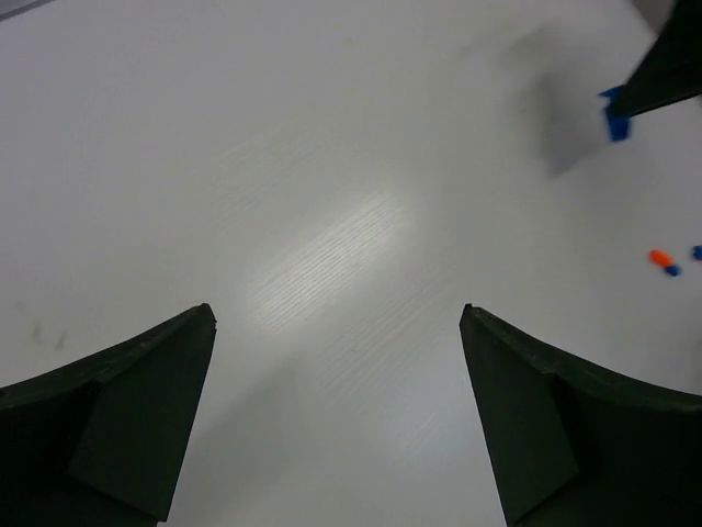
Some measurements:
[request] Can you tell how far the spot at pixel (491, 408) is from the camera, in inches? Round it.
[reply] 5 in
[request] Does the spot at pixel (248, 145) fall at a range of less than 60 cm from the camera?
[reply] Yes
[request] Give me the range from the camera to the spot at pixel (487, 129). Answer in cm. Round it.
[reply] 44 cm
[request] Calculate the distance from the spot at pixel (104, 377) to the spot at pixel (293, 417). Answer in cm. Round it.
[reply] 27 cm
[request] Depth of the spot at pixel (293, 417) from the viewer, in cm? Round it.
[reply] 34 cm
